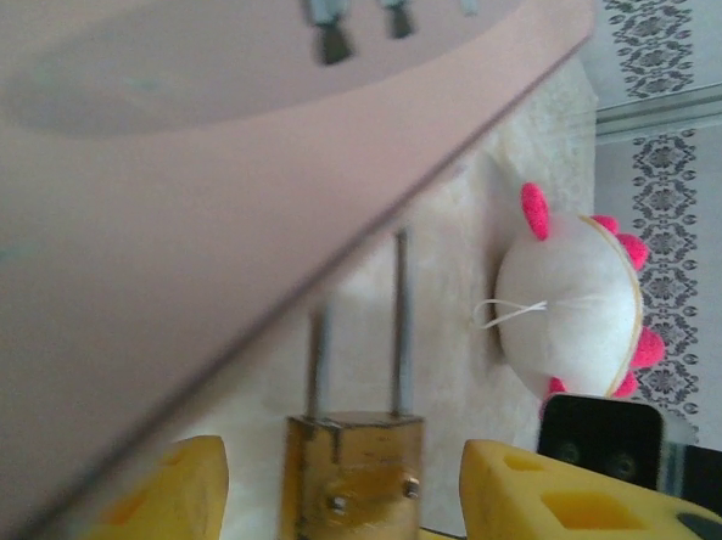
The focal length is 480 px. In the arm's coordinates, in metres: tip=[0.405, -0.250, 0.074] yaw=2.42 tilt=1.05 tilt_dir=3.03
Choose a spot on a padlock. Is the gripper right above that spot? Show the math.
Padlock: at (352, 465)
Going straight down, the gripper lands at: (344, 461)
Error right in the image ≈ -0.004 m
Error up in the image ≈ 0.002 m
Image right, in the arm's axes = (cos(yaw), sin(yaw)) = (cos(2.42), sin(2.42)) = (-0.751, 0.661)
Image up, in the arm's axes = (-sin(yaw), cos(yaw)) = (-0.661, -0.751)
Move = error right * image right + error up * image up = -0.004 * (-0.751, 0.661) + 0.002 * (-0.661, -0.751) = (0.002, -0.004) m
New position = tip + move = (0.405, -0.250) + (0.002, -0.004) = (0.407, -0.254) m
Distance to move = sqrt(0.002^2 + (-0.004)^2) = 0.004 m
Lined up (within 0.02 m)? 0.004 < 0.02, so yes
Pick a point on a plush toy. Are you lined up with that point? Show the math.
Plush toy: at (569, 298)
Going straight down, the gripper lands at: (344, 461)
Error right in the image ≈ 0.209 m
Error up in the image ≈ 0.041 m
Image right, in the arm's axes = (cos(yaw), sin(yaw)) = (cos(2.42), sin(2.42)) = (-0.751, 0.661)
Image up, in the arm's axes = (-sin(yaw), cos(yaw)) = (-0.661, -0.751)
Move = error right * image right + error up * image up = 0.209 * (-0.751, 0.661) + 0.041 * (-0.661, -0.751) = (-0.184, 0.107) m
New position = tip + move = (0.405, -0.250) + (-0.184, 0.107) = (0.221, -0.143) m
Distance to move = sqrt((-0.184)^2 + 0.107^2) = 0.213 m
Lined up (within 0.02 m)? 0.213 >= 0.02, so no
